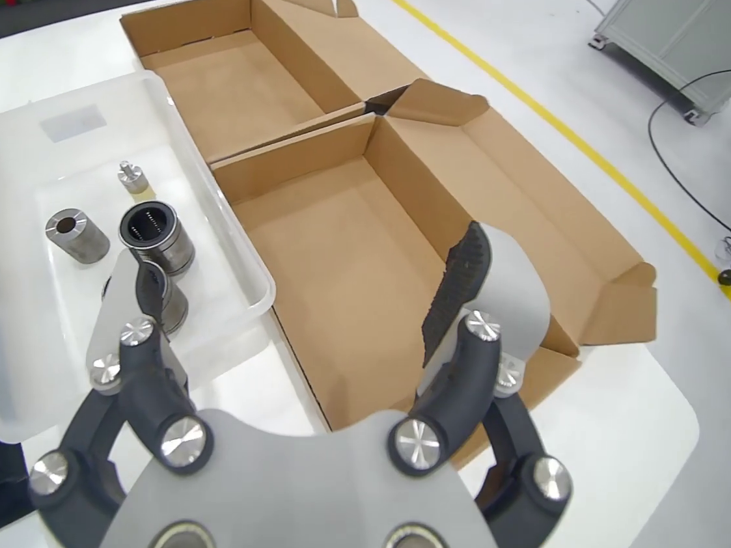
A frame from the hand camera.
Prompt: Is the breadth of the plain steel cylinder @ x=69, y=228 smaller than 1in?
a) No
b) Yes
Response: a

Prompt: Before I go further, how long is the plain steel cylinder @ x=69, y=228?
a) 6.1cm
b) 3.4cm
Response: a

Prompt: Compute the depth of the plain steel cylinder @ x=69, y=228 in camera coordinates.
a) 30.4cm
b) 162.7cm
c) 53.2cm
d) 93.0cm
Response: a

